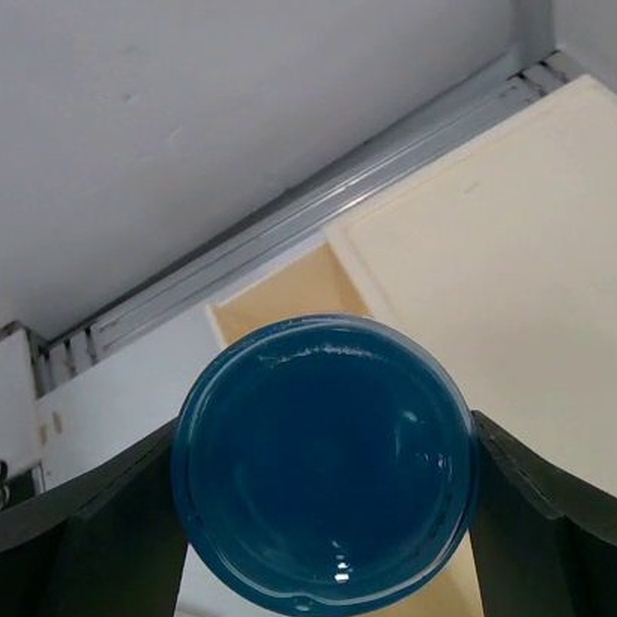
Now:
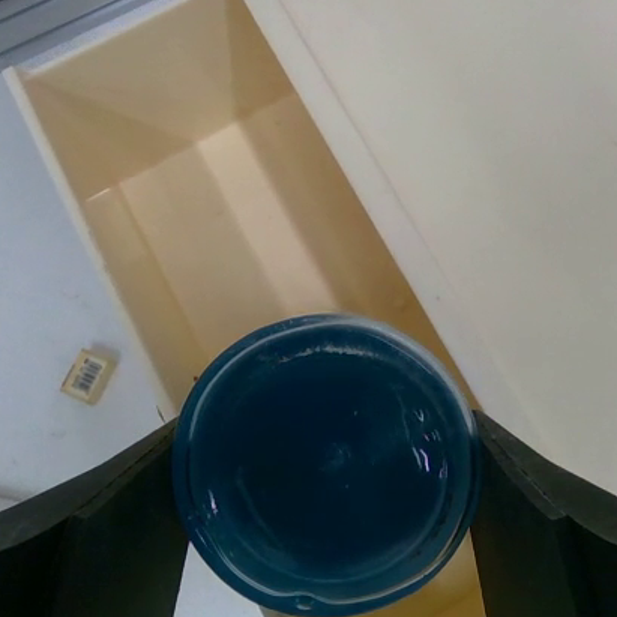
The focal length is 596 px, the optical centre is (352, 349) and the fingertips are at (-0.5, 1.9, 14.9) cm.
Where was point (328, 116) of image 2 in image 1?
[376, 313]
